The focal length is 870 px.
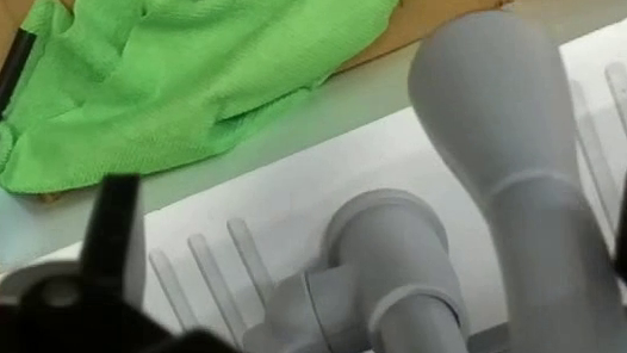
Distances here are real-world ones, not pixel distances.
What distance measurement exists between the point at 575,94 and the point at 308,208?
115mm

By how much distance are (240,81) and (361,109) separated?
55 mm

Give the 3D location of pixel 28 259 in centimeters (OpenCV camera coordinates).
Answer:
(-12.3, 3.6, 37.1)

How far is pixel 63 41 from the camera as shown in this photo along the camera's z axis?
39.7 cm

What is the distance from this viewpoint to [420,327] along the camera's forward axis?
0.289 metres

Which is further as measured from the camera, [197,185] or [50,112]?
[50,112]

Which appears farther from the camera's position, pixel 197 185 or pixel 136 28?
pixel 136 28

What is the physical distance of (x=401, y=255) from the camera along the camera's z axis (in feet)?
1.055

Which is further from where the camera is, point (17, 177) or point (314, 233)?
point (17, 177)

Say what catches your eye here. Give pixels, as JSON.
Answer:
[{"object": "spout", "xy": [517, 152]}]

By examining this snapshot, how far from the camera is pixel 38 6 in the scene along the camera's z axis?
407 millimetres

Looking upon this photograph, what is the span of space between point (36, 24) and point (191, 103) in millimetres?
94

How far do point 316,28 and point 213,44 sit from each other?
5.5cm

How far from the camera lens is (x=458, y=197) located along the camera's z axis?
36.2cm

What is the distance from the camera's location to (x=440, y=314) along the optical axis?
0.967 feet

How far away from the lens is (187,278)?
372 mm

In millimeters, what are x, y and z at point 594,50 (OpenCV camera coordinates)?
(109, -50, 350)

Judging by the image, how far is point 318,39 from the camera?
0.384 metres
